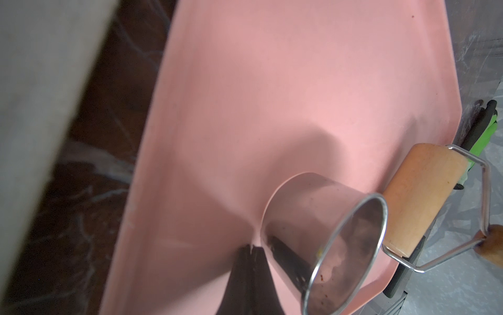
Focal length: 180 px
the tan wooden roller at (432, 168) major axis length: 95 mm
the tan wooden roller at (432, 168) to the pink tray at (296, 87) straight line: 160 mm
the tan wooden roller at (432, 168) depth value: 153 mm
